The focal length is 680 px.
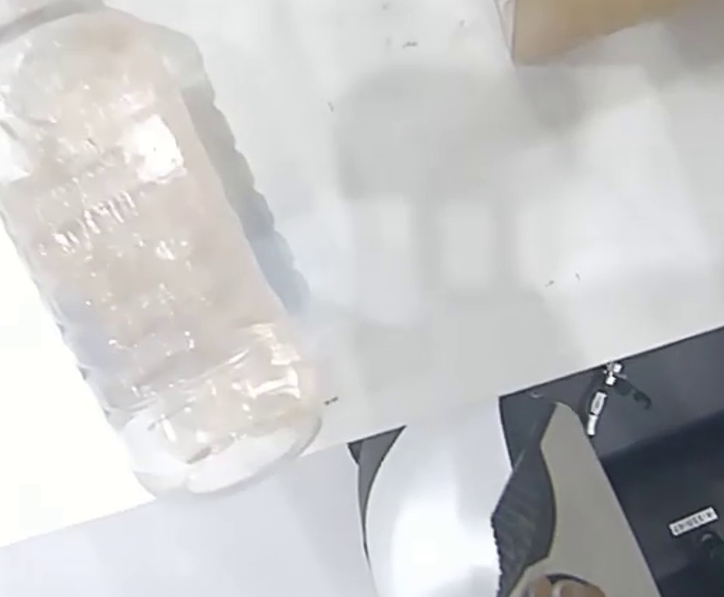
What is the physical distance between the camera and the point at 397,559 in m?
0.600

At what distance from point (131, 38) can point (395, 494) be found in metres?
0.492

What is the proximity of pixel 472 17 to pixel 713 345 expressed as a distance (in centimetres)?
53.5

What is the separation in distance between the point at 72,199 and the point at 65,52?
3.9 cm

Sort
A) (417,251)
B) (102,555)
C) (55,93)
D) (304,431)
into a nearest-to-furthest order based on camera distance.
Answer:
(55,93) → (304,431) → (417,251) → (102,555)

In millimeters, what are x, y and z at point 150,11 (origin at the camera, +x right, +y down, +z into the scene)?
(-68, -94, 221)

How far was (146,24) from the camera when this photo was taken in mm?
221

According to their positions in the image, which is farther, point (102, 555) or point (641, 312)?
point (102, 555)

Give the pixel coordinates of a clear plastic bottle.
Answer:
[123,222]

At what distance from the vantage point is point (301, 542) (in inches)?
37.09

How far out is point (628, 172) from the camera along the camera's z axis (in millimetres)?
243

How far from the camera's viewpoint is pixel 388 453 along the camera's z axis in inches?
24.26

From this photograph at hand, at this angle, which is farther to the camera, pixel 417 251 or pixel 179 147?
pixel 417 251

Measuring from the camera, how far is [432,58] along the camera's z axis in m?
0.231

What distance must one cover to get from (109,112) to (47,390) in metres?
0.119

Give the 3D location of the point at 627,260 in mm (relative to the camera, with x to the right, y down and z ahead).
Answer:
(86, -12, 250)

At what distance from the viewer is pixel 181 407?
200 mm

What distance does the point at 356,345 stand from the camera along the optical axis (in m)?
0.250
